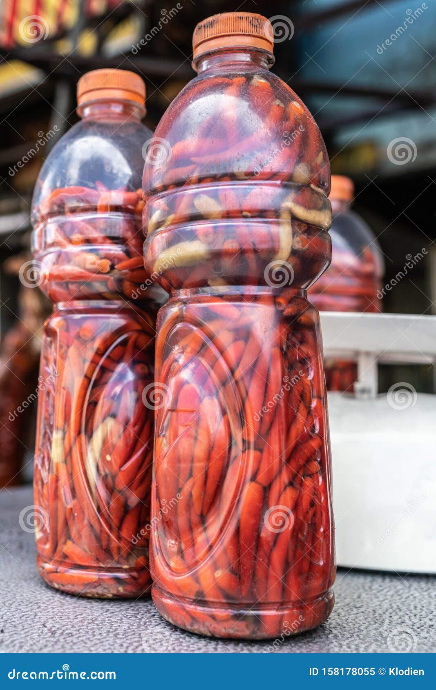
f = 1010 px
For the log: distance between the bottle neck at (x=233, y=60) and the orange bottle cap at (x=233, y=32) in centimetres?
Approximately 1.1 centimetres
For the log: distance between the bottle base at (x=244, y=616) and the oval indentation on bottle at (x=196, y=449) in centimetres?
Approximately 6.3 centimetres
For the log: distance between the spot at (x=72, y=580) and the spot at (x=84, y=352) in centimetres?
Approximately 9.6 centimetres
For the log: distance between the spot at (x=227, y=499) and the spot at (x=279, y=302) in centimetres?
Approximately 7.7 centimetres
